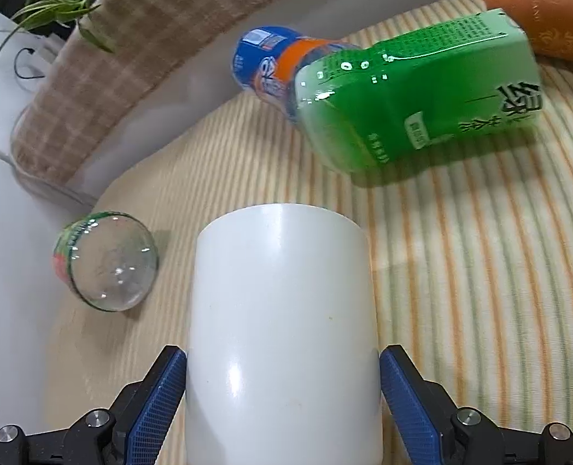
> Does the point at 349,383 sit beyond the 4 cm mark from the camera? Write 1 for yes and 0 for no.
1
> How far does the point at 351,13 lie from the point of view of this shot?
28.5 cm.
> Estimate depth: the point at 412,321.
13.7 cm.
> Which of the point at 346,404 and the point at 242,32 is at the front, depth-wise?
The point at 346,404.
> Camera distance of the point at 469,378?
11.0 cm.
